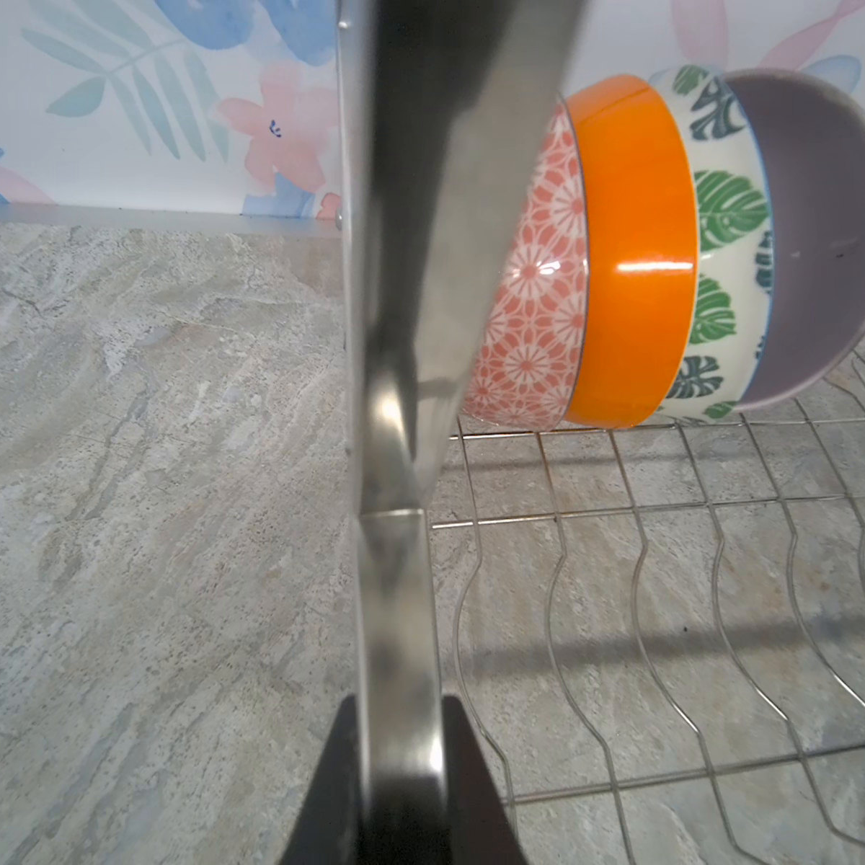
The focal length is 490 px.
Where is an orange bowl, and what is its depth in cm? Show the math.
Position in the image: (636, 175)
Opposite edges: (589, 251), (698, 252)
Size in the image = √((698 − 589)² + (252 − 251)²) = 109 px
True size ≈ 3.0 cm
Depth = focal length × true size / size in the image = 490 × 3.0 / 109 = 13.5 cm
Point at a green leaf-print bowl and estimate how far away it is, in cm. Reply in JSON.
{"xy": [719, 358], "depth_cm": 14.7}
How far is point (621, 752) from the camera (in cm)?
20.2
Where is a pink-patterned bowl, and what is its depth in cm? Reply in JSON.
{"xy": [531, 349], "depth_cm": 14.4}
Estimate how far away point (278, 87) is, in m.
0.30
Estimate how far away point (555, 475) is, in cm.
26.1
